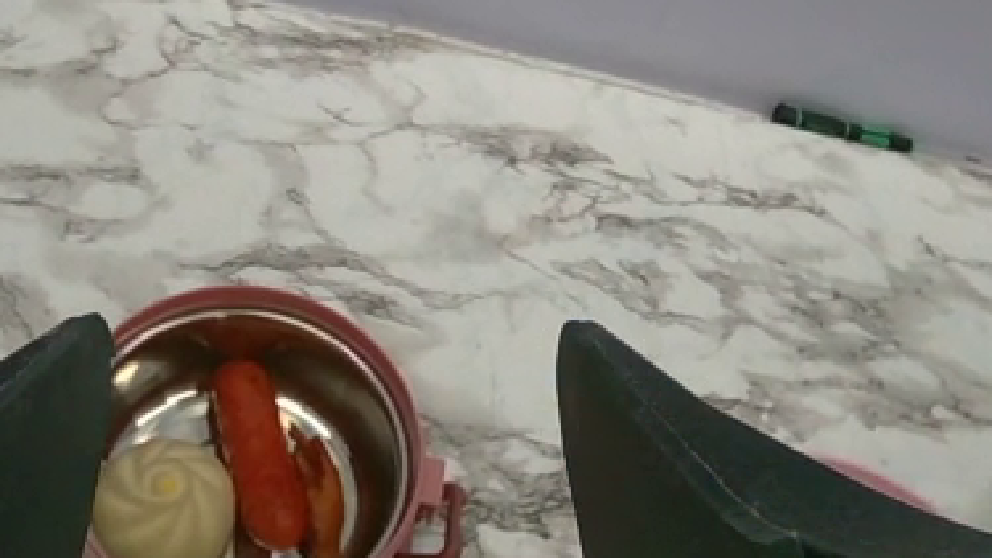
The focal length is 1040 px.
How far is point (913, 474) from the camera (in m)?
0.539
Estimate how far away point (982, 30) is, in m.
0.652
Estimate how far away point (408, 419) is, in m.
0.429
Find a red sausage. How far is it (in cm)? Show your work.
Pixel: (244, 392)
Endpoints: (236, 361), (283, 548)
Apparent size = √((283 − 236)² + (548 − 361)²) = 193 px
True size ≈ 8.6 cm
Distance = focal length × true size ÷ apparent size = 1040 × 8.6 ÷ 193 = 46.3 cm
